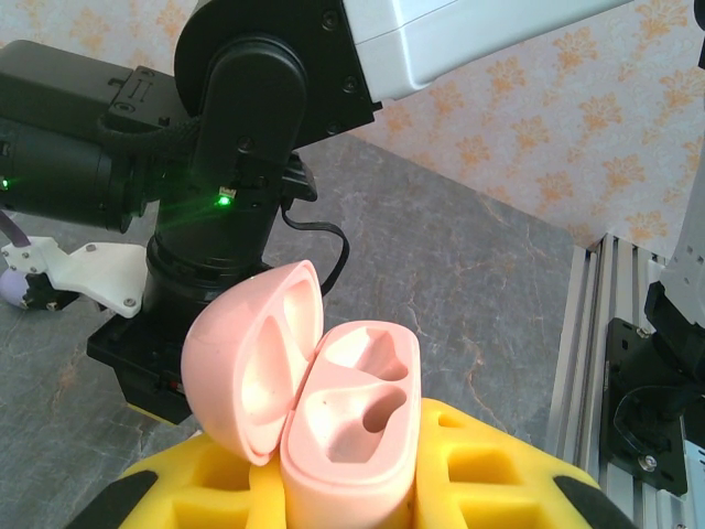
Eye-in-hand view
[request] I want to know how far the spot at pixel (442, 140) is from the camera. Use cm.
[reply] 72.8
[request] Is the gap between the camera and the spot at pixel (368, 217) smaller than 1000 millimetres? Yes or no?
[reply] yes
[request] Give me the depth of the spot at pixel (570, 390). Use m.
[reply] 0.431
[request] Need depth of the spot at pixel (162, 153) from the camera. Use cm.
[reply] 17.3
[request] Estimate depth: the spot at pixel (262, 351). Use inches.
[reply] 2.8
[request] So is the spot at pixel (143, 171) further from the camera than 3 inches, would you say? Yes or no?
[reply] yes
